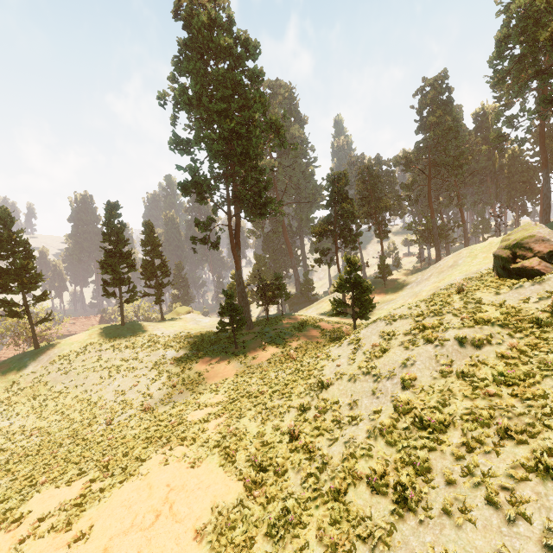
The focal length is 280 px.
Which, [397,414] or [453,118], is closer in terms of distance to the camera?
[397,414]

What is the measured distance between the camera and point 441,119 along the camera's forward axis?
52594 mm

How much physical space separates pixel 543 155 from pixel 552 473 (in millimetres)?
59800

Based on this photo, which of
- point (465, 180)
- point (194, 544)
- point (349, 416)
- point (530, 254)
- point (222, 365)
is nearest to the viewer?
point (194, 544)

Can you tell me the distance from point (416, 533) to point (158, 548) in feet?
26.1

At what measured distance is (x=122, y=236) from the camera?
35656 millimetres

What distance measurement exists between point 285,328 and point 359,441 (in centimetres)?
2280

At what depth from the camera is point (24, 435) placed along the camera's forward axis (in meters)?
21.6

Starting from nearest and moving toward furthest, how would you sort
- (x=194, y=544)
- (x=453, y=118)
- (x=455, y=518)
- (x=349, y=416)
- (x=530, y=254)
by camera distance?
(x=455, y=518) < (x=194, y=544) < (x=349, y=416) < (x=530, y=254) < (x=453, y=118)

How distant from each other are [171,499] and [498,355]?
13153mm

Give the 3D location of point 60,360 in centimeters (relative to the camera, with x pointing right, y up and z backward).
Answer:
(-2333, -912, -2992)

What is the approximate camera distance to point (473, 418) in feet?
25.9

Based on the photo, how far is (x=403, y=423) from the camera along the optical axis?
9.14m

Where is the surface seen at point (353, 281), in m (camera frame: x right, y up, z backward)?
(7.08, -0.44, -25.33)

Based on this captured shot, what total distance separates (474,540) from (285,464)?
677 cm

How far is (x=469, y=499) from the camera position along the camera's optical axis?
606 centimetres

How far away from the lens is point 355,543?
6.88 m

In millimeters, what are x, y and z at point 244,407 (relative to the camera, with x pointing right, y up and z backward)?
(-1768, -7338, -15500)

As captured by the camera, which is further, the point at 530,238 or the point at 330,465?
the point at 530,238

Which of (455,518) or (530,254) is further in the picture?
(530,254)

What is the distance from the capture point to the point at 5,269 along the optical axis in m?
30.4

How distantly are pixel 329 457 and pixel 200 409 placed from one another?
11.3m

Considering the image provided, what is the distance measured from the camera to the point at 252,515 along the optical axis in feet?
29.6
